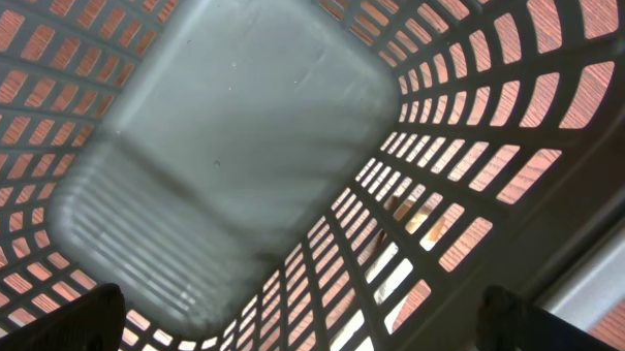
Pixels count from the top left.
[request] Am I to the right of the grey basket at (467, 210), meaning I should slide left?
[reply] No.
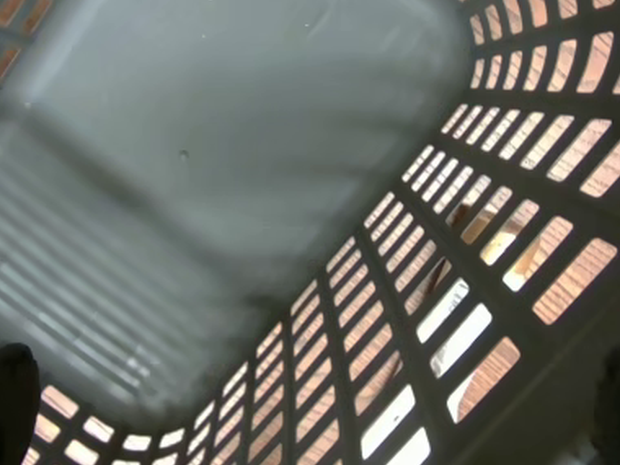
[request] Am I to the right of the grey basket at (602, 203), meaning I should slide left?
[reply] No.
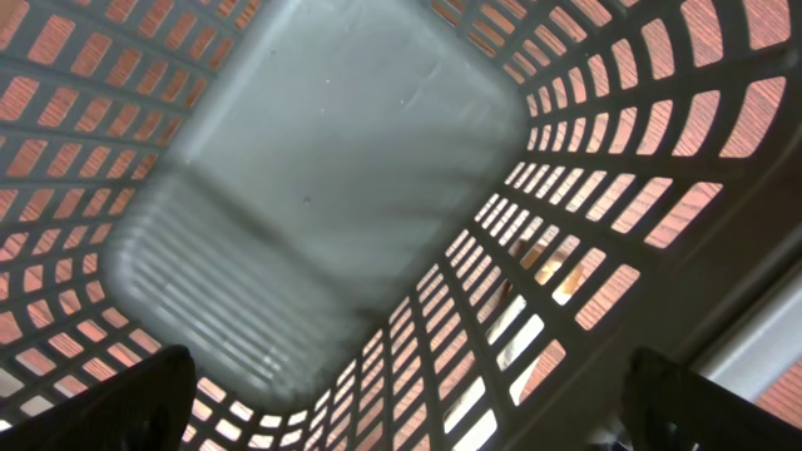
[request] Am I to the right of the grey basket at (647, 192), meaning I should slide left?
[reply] No.
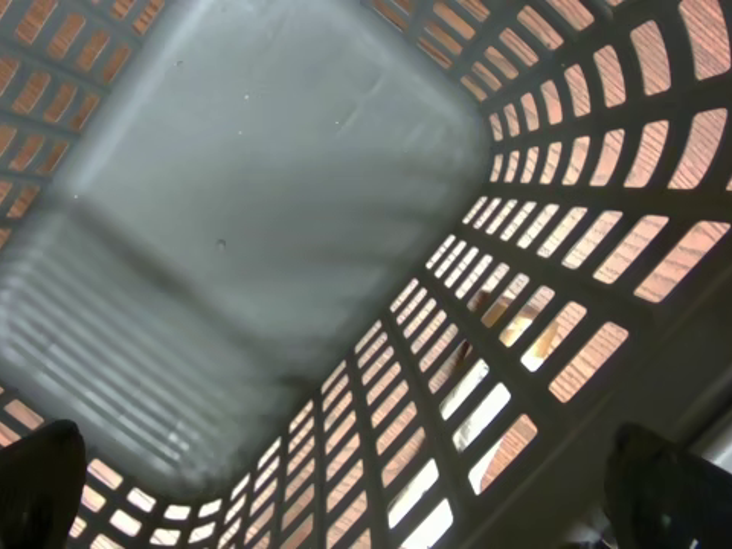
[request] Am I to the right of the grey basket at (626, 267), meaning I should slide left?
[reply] No.
